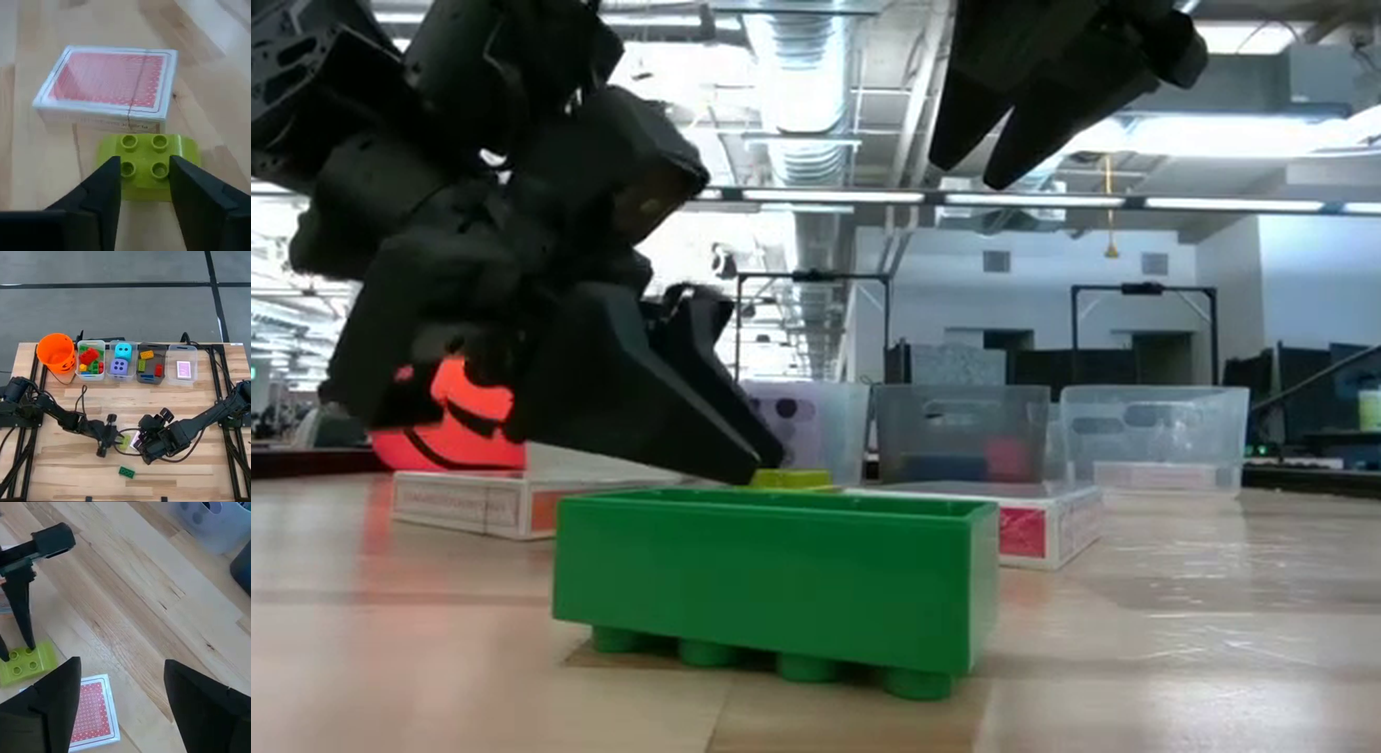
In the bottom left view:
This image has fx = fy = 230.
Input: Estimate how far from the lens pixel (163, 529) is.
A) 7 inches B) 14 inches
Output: B
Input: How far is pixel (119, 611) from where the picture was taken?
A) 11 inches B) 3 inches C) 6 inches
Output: A
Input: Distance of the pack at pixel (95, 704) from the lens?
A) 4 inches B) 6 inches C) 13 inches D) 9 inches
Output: D
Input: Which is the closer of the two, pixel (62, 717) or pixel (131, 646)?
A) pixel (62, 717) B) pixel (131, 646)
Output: A
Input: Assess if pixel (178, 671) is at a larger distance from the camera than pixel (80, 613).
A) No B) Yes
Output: A
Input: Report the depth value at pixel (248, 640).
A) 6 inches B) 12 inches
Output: B
